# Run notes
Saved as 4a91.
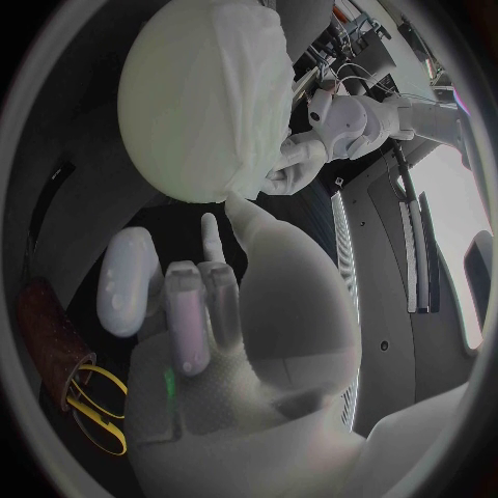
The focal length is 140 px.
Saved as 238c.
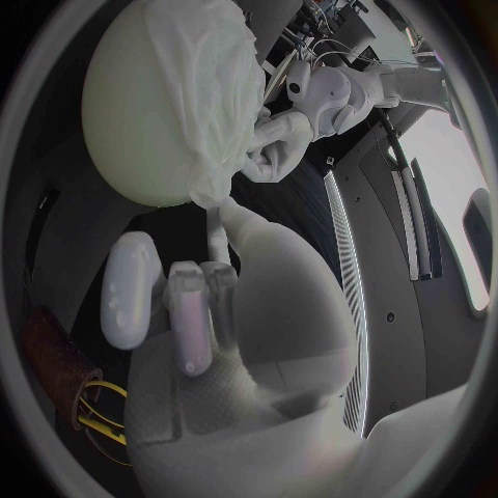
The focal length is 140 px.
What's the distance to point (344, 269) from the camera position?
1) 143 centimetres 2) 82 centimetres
1
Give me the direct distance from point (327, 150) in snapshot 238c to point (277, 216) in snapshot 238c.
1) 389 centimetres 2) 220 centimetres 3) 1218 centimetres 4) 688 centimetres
2
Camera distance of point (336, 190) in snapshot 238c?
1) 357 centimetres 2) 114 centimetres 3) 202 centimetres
3
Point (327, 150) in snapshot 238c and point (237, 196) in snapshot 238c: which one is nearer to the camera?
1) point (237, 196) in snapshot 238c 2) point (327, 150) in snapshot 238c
1
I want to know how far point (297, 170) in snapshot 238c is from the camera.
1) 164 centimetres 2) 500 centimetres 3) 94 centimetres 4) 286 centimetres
1
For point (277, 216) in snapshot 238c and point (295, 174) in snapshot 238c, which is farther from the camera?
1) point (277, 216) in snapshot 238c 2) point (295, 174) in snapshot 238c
2
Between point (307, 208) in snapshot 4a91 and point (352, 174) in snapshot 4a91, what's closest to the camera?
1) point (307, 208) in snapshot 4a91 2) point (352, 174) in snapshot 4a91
1
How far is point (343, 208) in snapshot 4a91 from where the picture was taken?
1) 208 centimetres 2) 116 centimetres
1
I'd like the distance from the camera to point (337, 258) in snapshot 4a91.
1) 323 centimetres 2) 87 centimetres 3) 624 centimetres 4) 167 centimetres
4
